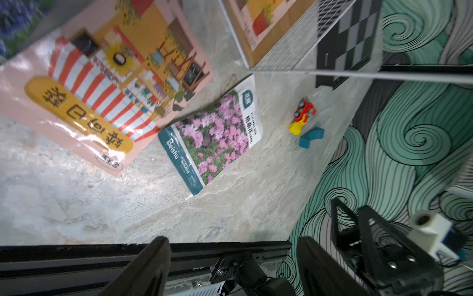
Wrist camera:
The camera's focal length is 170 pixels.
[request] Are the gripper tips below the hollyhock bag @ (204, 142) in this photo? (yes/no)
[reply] Yes
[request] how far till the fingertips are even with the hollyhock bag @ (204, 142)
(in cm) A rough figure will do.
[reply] 17 centimetres
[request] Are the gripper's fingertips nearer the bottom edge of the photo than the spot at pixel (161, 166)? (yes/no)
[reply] Yes
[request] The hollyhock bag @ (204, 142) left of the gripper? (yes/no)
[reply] Yes
